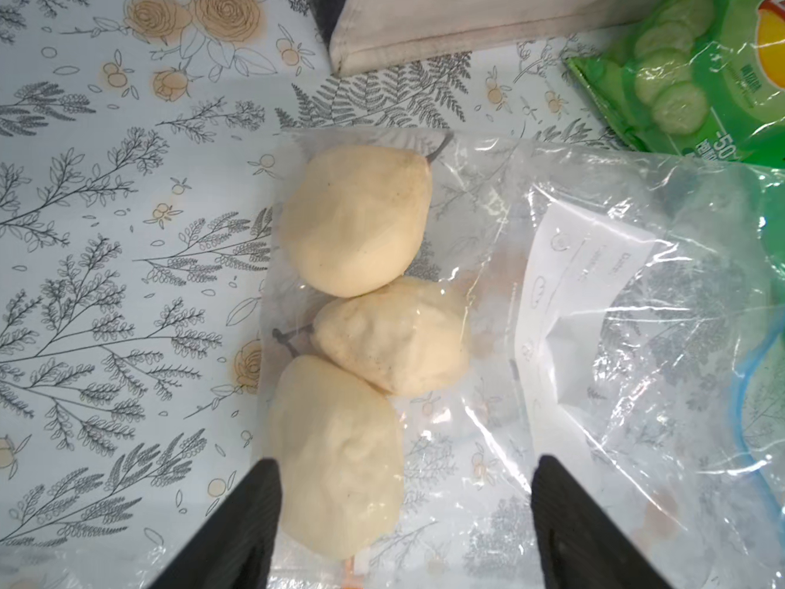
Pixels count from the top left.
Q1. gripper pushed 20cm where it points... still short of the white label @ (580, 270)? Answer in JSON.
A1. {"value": false}

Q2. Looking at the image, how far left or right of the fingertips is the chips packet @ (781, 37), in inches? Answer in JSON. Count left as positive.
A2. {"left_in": -10.2}

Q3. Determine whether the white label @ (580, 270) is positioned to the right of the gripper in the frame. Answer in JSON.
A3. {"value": true}

